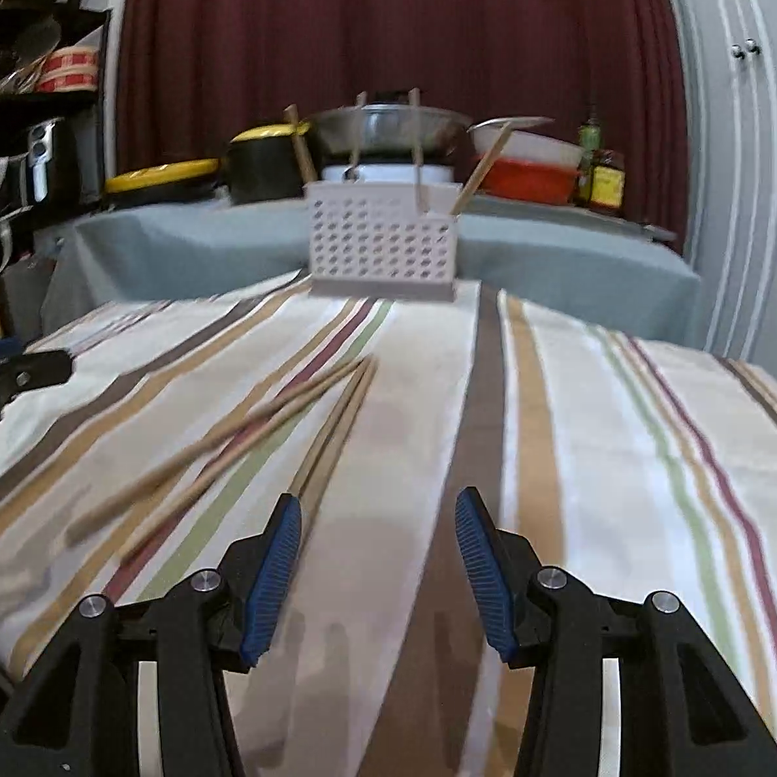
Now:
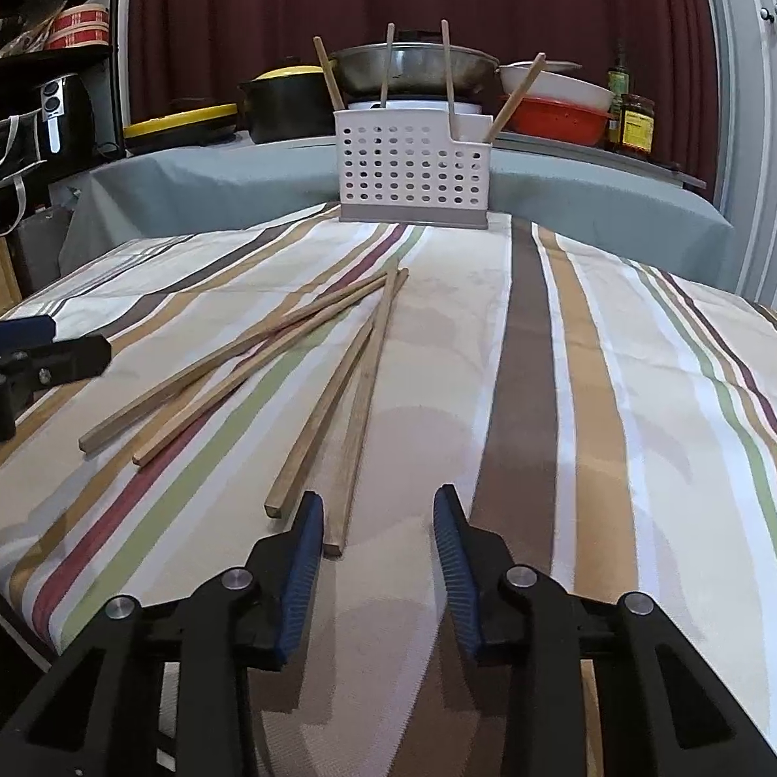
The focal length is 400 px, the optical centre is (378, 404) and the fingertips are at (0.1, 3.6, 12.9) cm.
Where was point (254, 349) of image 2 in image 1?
[223, 447]
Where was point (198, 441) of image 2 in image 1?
[169, 544]
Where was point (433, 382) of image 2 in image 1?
[383, 490]
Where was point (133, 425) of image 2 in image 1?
[110, 522]
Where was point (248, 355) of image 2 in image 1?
[216, 454]
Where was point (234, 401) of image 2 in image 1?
[202, 504]
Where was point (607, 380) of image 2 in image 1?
[555, 476]
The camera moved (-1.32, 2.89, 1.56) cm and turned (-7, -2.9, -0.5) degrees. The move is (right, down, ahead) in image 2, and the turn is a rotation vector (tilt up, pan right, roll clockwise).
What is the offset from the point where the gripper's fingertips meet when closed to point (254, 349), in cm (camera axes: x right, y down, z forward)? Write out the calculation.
Same point in image 1: (223, 447)
Lens distortion: too large to triangulate
Depth by eye ≈ 22.1 cm
Right of the camera ≈ -7.1 cm
Down from the camera ≈ -3.2 cm
Offset = (right, down, depth) − fingertips = (-7.1, -3.2, 22.1) − (0.1, 3.6, 12.9) = (-7.2, -6.8, 9.2) cm
Between the fingers? no
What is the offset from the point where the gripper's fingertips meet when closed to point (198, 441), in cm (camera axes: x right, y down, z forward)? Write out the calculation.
Same point in image 1: (169, 544)
Lens distortion: too large to triangulate
Depth by eye ≈ 16.1 cm
Right of the camera ≈ -7.8 cm
Down from the camera ≈ 1.6 cm
Offset = (right, down, depth) − fingertips = (-7.8, 1.6, 16.1) − (0.1, 3.6, 12.9) = (-7.9, -2.0, 3.2) cm
Between the fingers? no
